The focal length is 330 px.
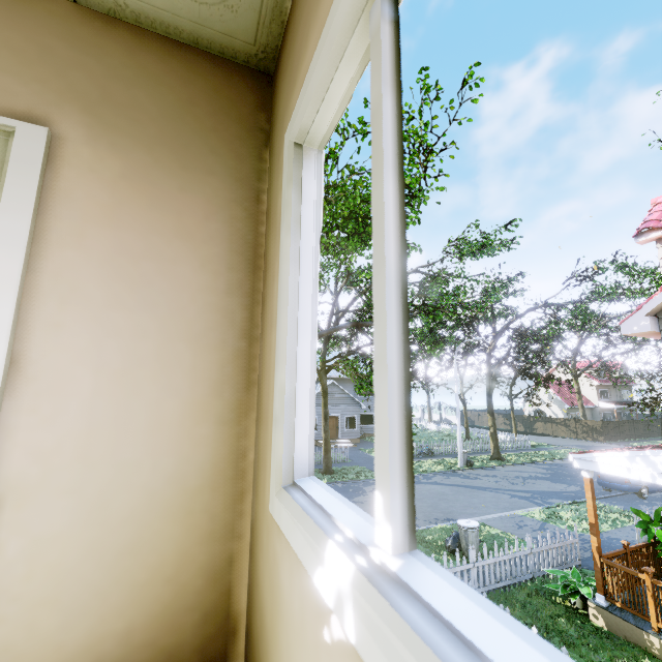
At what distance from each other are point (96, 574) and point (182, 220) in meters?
1.44

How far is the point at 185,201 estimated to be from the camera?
1540mm

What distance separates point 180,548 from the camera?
1.32 m

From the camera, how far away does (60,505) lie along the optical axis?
1.20m

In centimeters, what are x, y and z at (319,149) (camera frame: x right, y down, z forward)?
(-4, -67, 123)

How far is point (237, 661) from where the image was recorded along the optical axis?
1327mm

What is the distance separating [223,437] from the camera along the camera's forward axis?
144cm

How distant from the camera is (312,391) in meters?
1.07

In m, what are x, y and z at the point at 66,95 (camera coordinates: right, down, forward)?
(-1.13, -1.01, 1.42)

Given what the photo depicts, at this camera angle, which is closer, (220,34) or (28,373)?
(28,373)

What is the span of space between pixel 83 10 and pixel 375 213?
6.26ft

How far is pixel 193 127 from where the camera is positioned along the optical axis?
63.4 inches

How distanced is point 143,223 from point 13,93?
0.69 m

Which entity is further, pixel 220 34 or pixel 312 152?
pixel 220 34

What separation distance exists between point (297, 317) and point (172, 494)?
35.8 inches

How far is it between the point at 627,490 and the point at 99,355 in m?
22.7

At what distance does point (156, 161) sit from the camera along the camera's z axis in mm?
1519

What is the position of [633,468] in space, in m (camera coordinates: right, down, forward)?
(6.18, 2.80, 6.76)

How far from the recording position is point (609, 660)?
6160mm

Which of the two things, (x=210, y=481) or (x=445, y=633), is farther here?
(x=210, y=481)

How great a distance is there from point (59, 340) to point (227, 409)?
688 millimetres

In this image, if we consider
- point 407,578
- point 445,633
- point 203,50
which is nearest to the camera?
point 445,633

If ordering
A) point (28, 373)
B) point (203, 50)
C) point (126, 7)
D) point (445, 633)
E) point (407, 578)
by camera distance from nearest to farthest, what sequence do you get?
point (445, 633)
point (407, 578)
point (28, 373)
point (126, 7)
point (203, 50)
